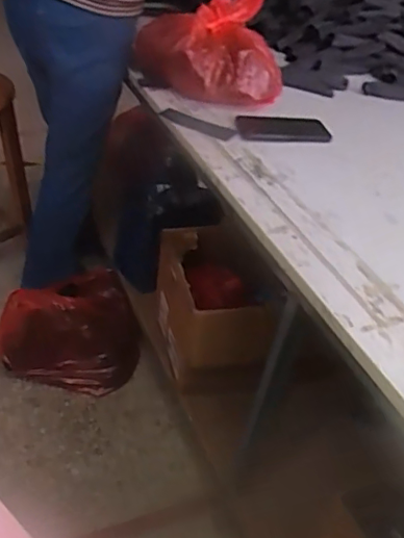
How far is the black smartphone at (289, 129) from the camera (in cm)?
108.1
